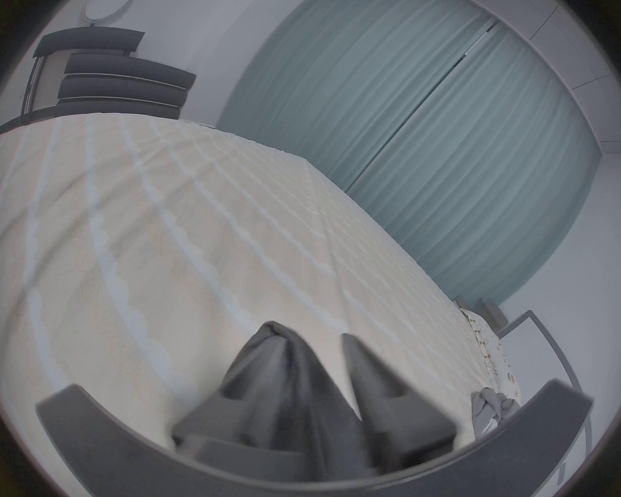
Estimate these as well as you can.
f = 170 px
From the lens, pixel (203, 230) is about 17.8 centimetres away.
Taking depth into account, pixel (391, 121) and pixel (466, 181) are 67.9 centimetres apart.
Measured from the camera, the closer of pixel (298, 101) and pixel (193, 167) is pixel (193, 167).
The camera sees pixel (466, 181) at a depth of 90.7 centimetres.
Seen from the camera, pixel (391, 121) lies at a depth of 98.6 centimetres.
